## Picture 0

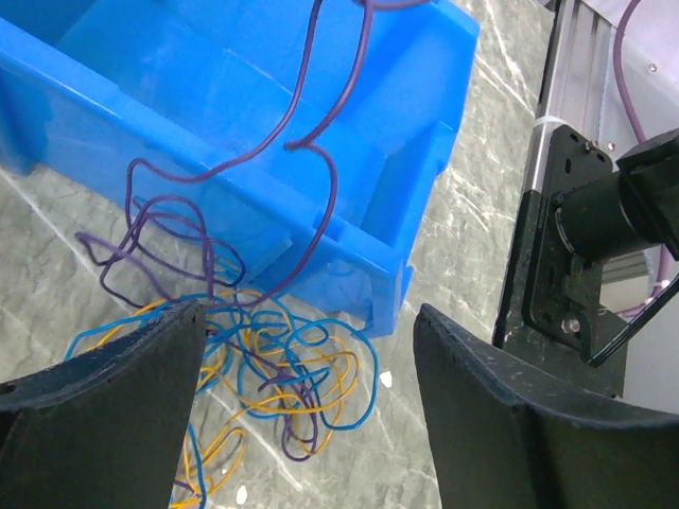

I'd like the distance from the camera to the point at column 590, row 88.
47.0 cm.
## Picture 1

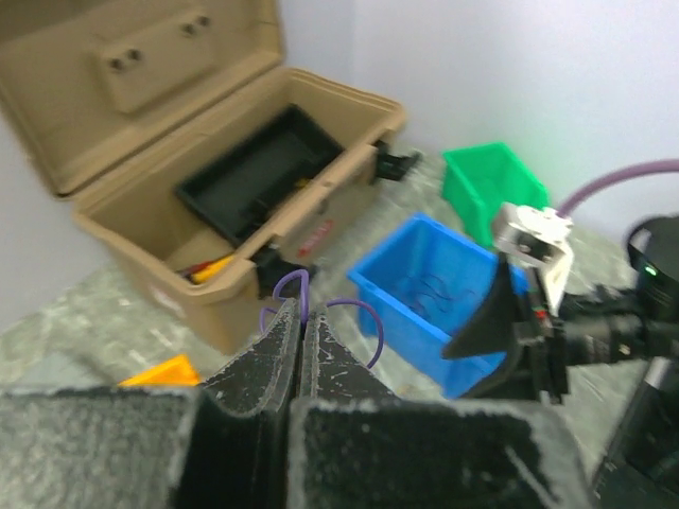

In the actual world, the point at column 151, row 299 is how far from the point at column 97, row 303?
9.8 cm.
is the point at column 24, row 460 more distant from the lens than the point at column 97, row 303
No.
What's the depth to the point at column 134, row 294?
68.2 cm.
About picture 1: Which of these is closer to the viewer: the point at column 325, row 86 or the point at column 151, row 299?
The point at column 151, row 299.
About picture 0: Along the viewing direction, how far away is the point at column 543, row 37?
46.3 cm.
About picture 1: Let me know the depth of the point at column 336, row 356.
9.7 cm.
